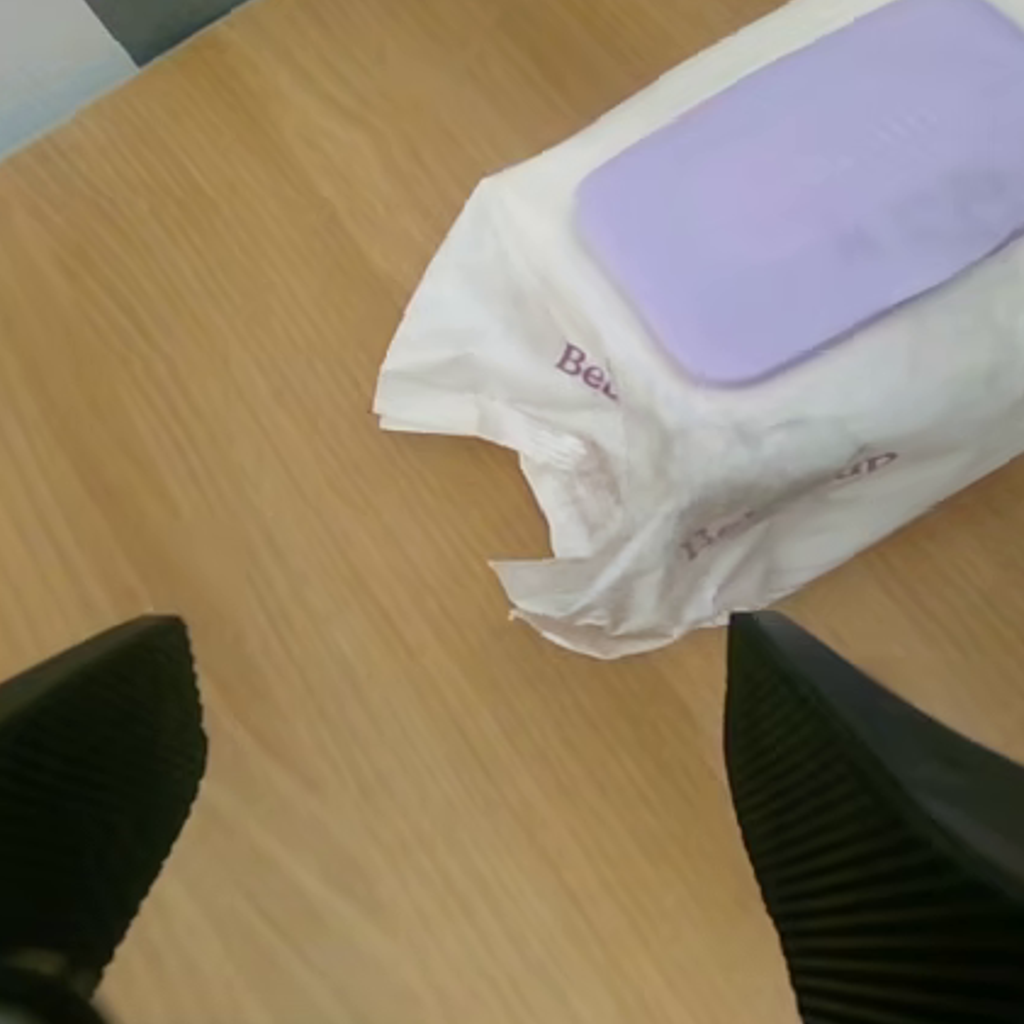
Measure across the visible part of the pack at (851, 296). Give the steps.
True size: about 12.2 cm
Edges: (706, 51), (964, 486)
Size in pixels = sqrt((964 - 706)^2 + (486 - 51)^2) = 506 px
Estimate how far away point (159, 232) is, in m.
0.327
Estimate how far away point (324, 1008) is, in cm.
23.1
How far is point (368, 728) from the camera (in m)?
0.254
